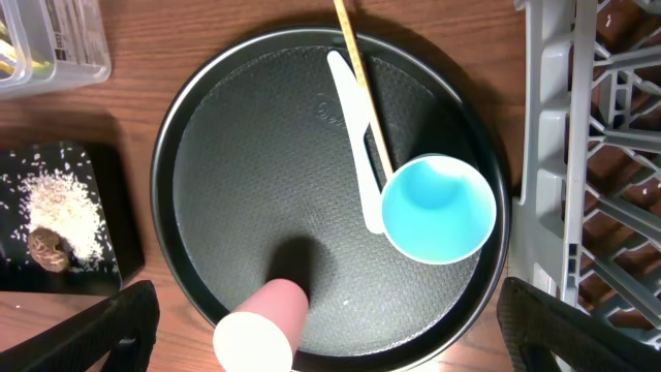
the spot at pixel (x=290, y=51) further from lens than the spot at pixel (x=328, y=335)
(A) No
(B) Yes
A
what depth is the spot at pixel (x=638, y=348) at
(A) 88 mm
(B) 42 mm
(C) 29 mm
(D) 61 mm
D
How far back from the lens is the spot at pixel (x=61, y=106)?
(A) 223 mm
(B) 398 mm
B
Tell me how far it is between the spot at pixel (x=509, y=105) and the spot at pixel (x=638, y=348).
(A) 725 mm
(B) 432 mm
(C) 257 mm
C
Assess if the spot at pixel (x=495, y=189) is at a larger distance from the camera than the spot at pixel (x=345, y=225).
(A) Yes
(B) No
B
Distance of the spot at pixel (x=509, y=105) from the lens?
(A) 191 mm
(B) 279 mm
B
Can you estimate how far the spot at pixel (x=328, y=335) is from the spot at pixel (x=290, y=51)?
(A) 149 mm
(B) 299 mm
B
